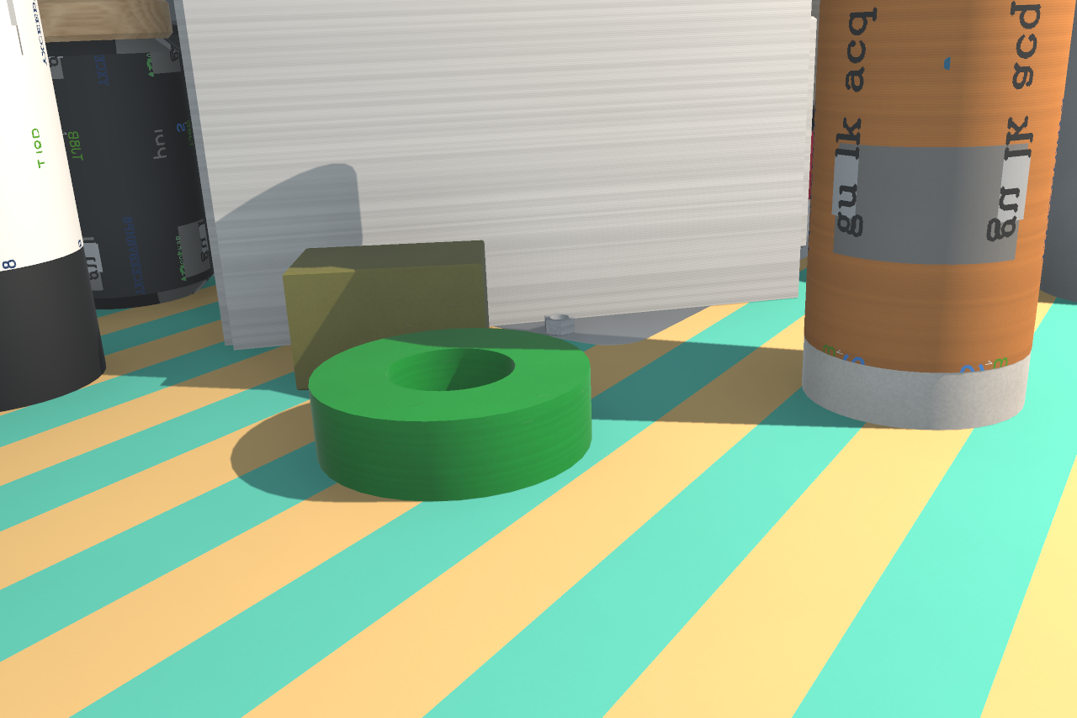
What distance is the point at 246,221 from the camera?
12.40 inches

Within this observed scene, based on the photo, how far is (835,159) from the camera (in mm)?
238

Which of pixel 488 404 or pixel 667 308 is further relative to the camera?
pixel 667 308

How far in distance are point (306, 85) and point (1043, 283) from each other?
266mm

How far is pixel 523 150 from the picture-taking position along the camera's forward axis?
0.325 meters

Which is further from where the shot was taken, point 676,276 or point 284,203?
point 676,276

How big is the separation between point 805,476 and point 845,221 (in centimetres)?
6.5

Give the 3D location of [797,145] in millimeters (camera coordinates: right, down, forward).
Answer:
(91, -75, 343)

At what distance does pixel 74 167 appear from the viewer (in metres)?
0.362

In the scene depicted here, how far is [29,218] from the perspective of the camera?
0.275m

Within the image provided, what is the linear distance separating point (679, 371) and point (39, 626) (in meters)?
0.180

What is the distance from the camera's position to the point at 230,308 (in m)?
0.322

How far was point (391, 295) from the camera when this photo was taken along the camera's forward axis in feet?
0.914

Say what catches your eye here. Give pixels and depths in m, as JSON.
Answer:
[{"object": "nut", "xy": [559, 324], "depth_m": 0.326}]

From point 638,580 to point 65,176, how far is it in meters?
0.214

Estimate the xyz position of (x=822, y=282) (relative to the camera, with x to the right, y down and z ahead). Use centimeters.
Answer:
(7.3, -2.0, 25.0)

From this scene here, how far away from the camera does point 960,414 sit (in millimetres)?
240

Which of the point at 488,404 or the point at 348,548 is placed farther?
the point at 488,404
